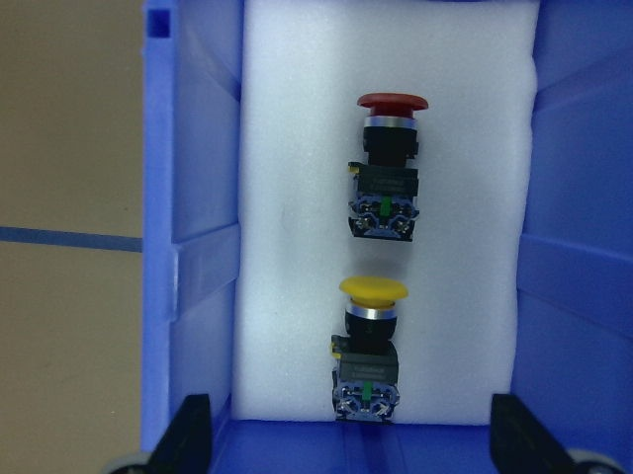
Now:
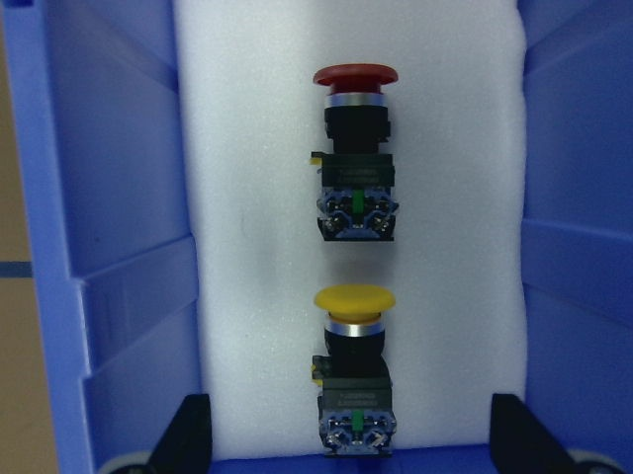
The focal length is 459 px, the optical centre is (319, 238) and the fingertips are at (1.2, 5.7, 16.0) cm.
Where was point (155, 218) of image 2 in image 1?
[218, 205]
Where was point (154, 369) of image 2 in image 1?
[207, 330]
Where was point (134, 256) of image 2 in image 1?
[205, 233]
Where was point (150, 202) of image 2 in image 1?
[217, 192]
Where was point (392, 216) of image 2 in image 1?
[412, 221]
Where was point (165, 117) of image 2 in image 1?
[230, 121]
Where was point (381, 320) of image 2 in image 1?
[394, 308]
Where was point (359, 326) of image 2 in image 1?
[376, 310]
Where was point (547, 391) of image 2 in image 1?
[531, 382]
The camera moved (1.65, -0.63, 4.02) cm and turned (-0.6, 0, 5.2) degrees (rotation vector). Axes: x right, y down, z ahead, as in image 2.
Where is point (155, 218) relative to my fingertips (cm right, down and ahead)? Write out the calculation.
Same point in image 1: (218, 205)
Lens distortion: small
Without the rotation = (218, 205) rotated by (0.6, 0, -5.2) degrees = (215, 209)
Shift in x = 215 − 155 = 60 px
Pixels from centre = 215 − 319 = -104 px
Depth = (focal length × move right − pixels from centre × move ahead) / shift = (459 × 1.65 − (-104) × 4.02) / 60 = (757.35 − (-418.08)) / 60 = 1175.43 / 60 = 19.6 cm
Right of the camera = (x − centre x) × depth / focal length = (155 − 319) × 19.6 / 459 = -7.0 cm
Down from the camera = (y − centre y) × depth / focal length = (218 − 238) × 19.6 / 459 = -0.9 cm
From the fingertips = (right, down, depth) − fingertips = (-7.0, -0.9, 19.6) − (1.2, 5.7, 16.0) = (-8.2, -6.6, 3.6) cm
Is that point where the fingertips would close? no
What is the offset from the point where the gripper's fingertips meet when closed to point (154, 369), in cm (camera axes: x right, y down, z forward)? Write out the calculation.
Same point in image 1: (207, 330)
Lens distortion: small
Without the rotation = (207, 330) rotated by (0.6, 0, -5.2) degrees = (216, 335)
Shift in x = 216 − 154 = 62 px
Pixels from centre = 216 − 319 = -103 px
Depth = (focal length × move right − pixels from centre × move ahead) / shift = (459 × 1.65 − (-103) × 4.02) / 62 = (757.35 − (-414.06)) / 62 = 1171.41 / 62 = 18.9 cm
Right of the camera = (x − centre x) × depth / focal length = (154 − 319) × 18.9 / 459 = -6.8 cm
Down from the camera = (y − centre y) × depth / focal length = (369 − 238) × 18.9 / 459 = 5.4 cm
From the fingertips = (right, down, depth) − fingertips = (-6.8, 5.4, 18.9) − (1.2, 5.7, 16.0) = (-8.0, -0.3, 2.9) cm
Is that point where the fingertips would close? no
